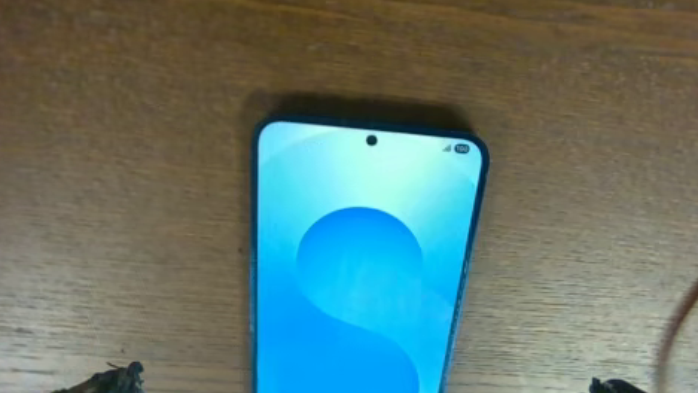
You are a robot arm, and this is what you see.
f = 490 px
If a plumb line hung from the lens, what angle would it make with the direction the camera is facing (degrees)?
19 deg
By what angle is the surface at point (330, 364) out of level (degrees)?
1 deg
